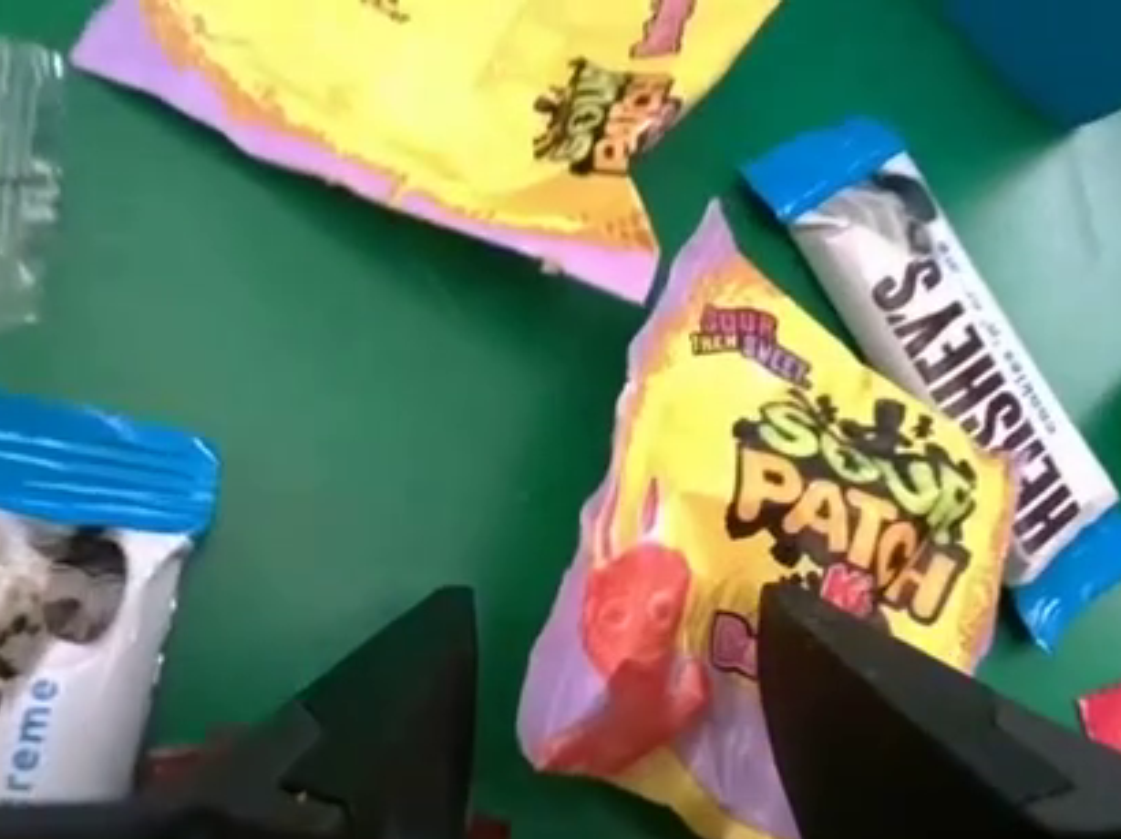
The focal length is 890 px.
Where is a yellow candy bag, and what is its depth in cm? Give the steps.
Location: (791, 476)
Edge pixels: (657, 798), (871, 371)
Apparent span = sqrt((871 - 657)^2 + (798 - 371)^2) = 478 px
True span ≈ 6.5 cm
Distance = focal length * true span / apparent span = 890 * 6.5 / 478 = 12.1 cm
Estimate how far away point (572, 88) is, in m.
0.126
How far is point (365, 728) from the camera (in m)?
0.070
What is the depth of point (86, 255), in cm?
10.4
